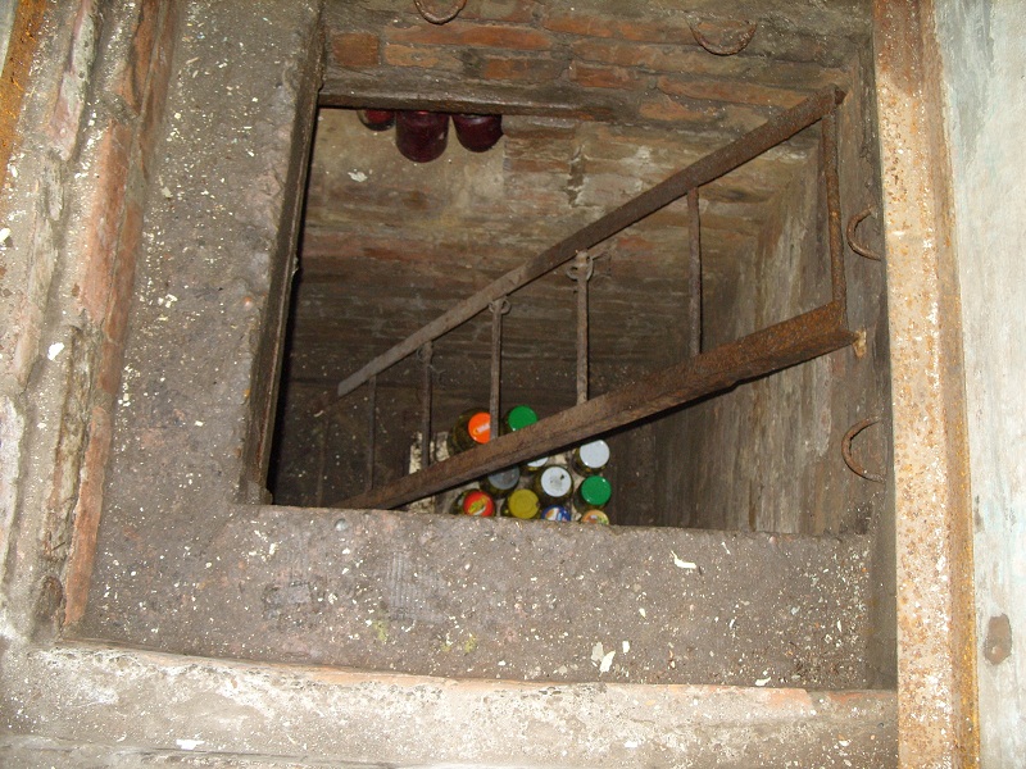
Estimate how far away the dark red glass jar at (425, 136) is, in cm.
219.3
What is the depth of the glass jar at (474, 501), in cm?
326.3
